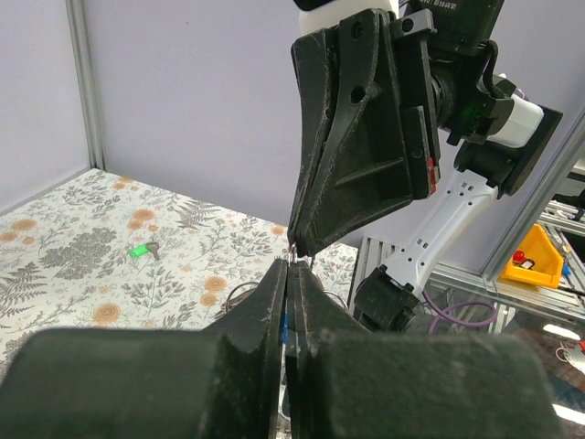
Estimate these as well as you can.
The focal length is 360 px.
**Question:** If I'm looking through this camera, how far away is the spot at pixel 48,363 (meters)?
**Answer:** 0.031m

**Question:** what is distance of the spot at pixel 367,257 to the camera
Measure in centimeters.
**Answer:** 80.5cm

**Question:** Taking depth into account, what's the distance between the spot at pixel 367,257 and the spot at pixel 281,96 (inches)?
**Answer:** 15.7in

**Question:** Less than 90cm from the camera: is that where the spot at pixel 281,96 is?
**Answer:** Yes

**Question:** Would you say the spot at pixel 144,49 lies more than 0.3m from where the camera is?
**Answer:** Yes

